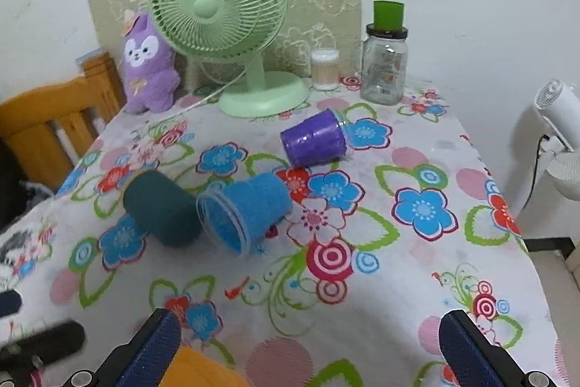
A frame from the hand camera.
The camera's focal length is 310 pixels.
If you crop this photo a little at a time from the top edge, which of the dark green cup at x=162, y=207 or the purple cup at x=314, y=139 gets cut off first? Return JSON.
=> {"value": "the purple cup"}
Suppose the blue cup at x=246, y=207 is rotated so it points at the green lid. Does it then point right or left in the camera's view? Return JSON.
=> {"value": "right"}
If the purple plush toy were knocked straight sideways toward the closer of the photo's left and right edges, which edge would it head for, left or right? Return JSON.
=> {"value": "left"}
If only the left half of the picture were blacked out, would the green lid be mostly blacked out too? Return JSON.
=> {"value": "no"}
Keeping the purple plush toy visible while masking the purple cup at x=314, y=139, from which side of the image should a card slide in: right or left? Return JSON.
=> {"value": "right"}
Bucketing x into two bins where bin 0 is the right half, which does the dark green cup at x=162, y=207 fall in, column 0 or column 1? Return JSON.
=> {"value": "column 1"}
